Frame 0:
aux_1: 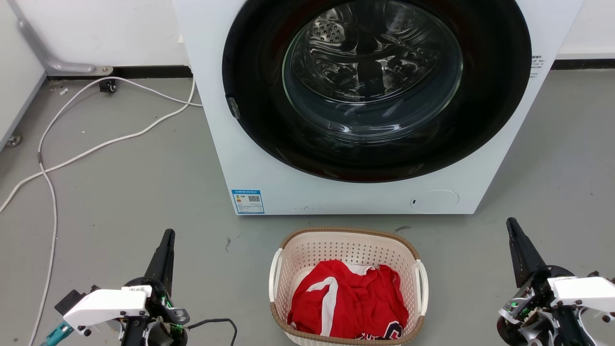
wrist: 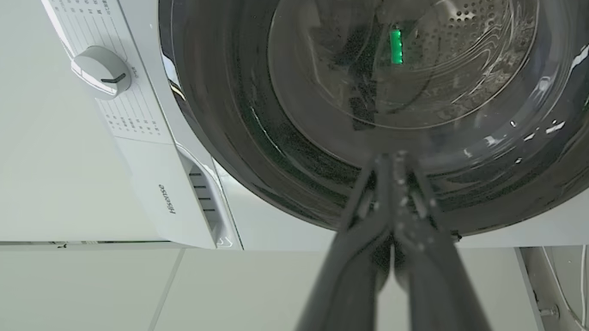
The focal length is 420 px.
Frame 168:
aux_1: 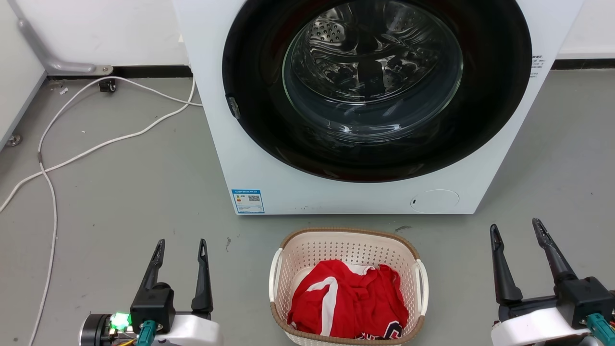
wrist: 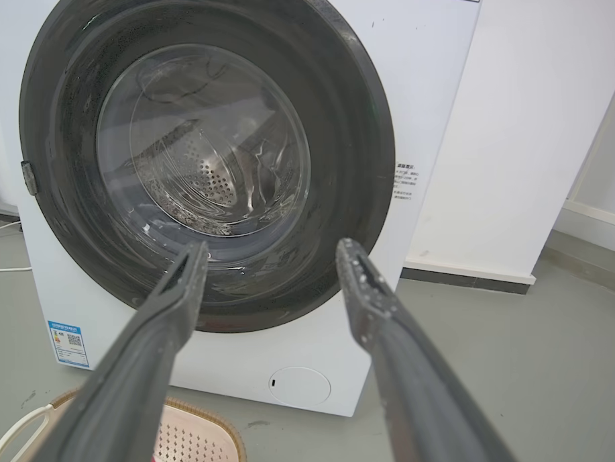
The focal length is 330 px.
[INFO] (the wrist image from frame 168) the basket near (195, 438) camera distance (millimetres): 487
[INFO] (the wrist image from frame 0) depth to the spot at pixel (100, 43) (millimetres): 486
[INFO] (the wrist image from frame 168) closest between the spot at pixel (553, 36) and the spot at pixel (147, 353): spot at pixel (147, 353)
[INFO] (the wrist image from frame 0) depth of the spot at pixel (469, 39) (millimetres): 427
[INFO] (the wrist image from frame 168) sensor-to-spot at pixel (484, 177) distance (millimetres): 1040
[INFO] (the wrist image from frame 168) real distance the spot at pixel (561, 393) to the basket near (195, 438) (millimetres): 860
